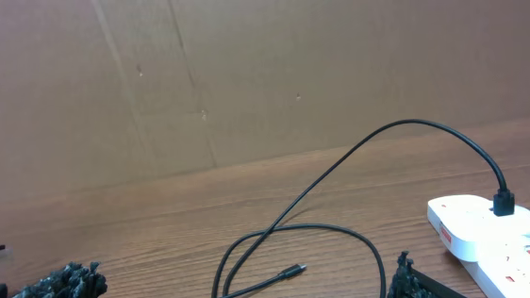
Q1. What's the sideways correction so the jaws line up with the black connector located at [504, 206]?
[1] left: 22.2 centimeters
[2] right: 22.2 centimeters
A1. 2

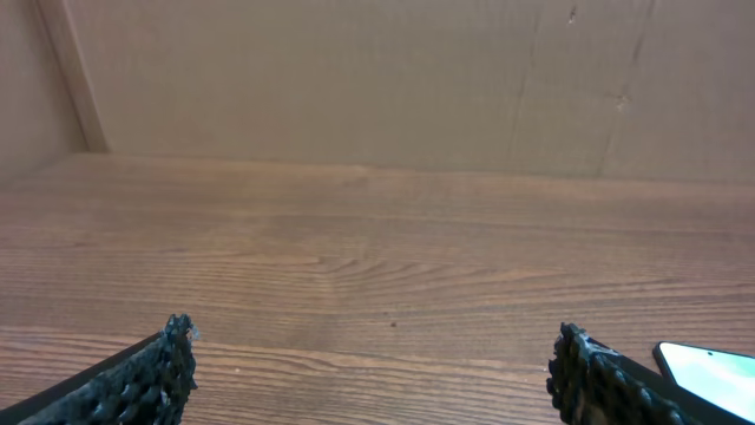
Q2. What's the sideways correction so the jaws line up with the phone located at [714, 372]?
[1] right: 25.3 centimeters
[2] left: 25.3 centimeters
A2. 1

